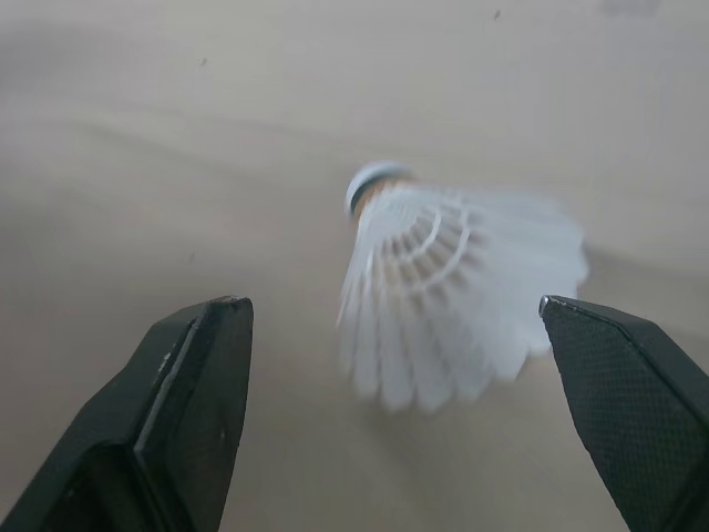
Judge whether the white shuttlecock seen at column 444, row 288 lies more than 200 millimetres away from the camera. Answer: Nope
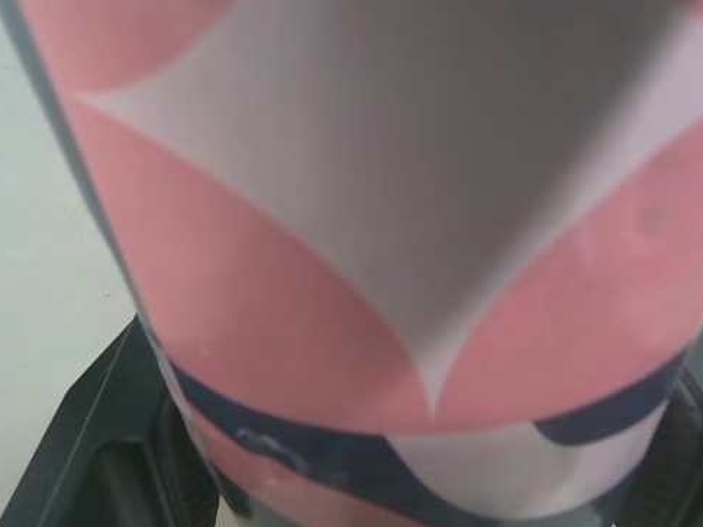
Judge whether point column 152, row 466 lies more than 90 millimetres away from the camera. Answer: Nope
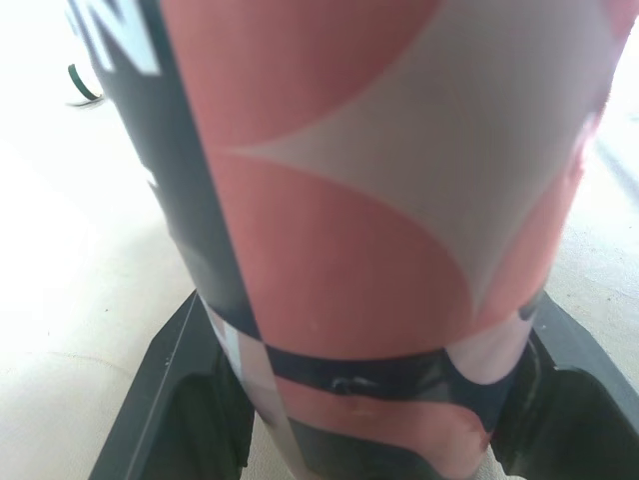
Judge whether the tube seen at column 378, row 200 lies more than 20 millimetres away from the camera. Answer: Yep
